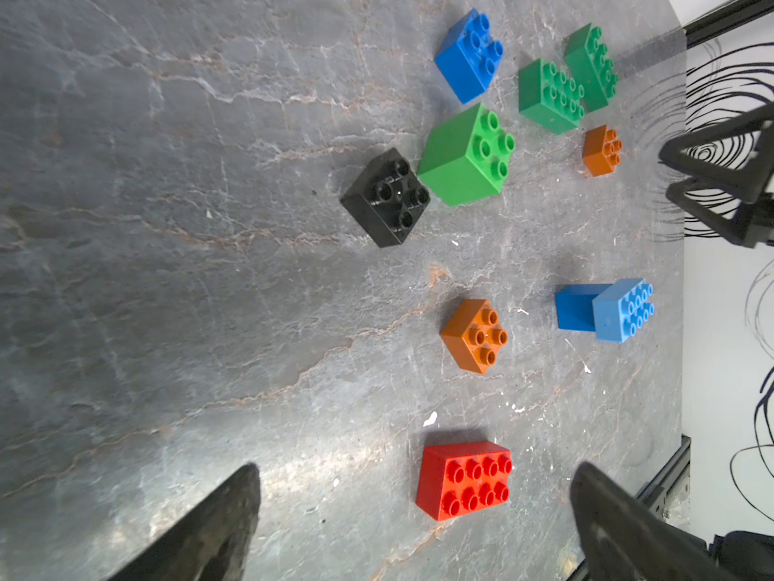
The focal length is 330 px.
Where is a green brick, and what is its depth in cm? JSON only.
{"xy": [469, 146], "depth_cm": 16.2}
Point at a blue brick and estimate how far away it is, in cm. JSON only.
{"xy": [469, 55], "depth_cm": 19.0}
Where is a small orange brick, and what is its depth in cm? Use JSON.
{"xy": [602, 144], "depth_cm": 31.7}
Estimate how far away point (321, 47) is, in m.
0.15
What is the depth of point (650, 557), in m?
0.06
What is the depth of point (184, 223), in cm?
11.9
